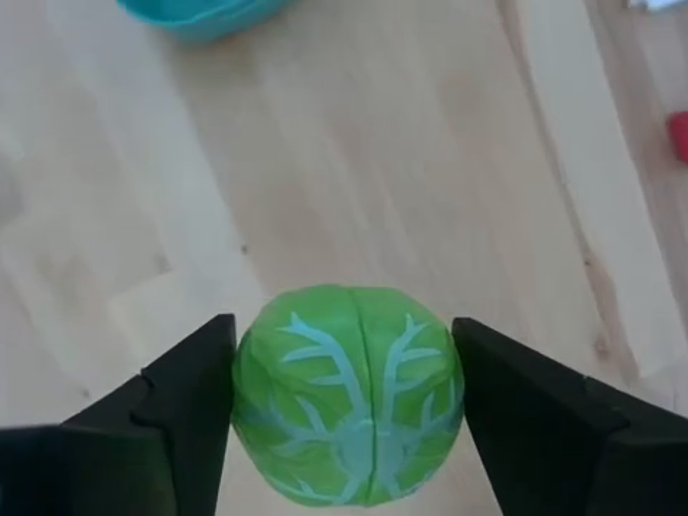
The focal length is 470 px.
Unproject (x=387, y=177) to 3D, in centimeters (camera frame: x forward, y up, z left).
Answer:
(27.8, 4.8, -2.5)

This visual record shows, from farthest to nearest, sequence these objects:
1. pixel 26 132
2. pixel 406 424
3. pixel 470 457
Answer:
1. pixel 470 457
2. pixel 26 132
3. pixel 406 424

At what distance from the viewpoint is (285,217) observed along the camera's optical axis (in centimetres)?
27.5

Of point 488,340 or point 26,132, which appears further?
point 26,132

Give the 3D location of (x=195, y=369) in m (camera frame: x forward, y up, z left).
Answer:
(0.077, -0.019, 0.025)

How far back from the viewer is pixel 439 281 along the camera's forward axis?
0.289 metres

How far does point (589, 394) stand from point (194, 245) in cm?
23.9

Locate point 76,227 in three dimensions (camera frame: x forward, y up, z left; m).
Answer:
(0.265, 0.018, 0.159)

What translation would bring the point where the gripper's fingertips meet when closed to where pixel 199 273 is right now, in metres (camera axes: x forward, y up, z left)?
(0.165, 0.011, 0.090)

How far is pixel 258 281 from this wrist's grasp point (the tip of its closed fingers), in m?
0.178

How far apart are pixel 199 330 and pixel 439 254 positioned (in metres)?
0.212

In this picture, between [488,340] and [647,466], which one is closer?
[647,466]

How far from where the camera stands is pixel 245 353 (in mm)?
92

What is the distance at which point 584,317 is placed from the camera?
0.984 feet

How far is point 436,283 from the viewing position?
28.9 cm

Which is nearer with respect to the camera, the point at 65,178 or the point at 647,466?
the point at 647,466

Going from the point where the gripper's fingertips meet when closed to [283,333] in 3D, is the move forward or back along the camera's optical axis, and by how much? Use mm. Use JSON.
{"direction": "back", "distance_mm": 19}

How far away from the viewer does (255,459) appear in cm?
9.2

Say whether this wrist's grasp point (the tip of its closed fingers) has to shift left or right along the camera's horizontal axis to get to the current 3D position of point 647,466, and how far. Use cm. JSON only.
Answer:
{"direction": "right", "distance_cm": 3.2}

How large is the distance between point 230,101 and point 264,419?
22.0 cm

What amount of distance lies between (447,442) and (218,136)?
8.74 inches

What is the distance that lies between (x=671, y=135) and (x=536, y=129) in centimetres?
7.9

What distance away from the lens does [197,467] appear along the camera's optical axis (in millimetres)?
68

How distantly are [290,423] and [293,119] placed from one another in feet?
0.705

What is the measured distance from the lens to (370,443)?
0.087 metres

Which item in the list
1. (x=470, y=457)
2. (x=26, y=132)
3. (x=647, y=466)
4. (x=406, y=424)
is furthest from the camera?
(x=470, y=457)

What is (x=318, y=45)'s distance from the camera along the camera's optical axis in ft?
0.868
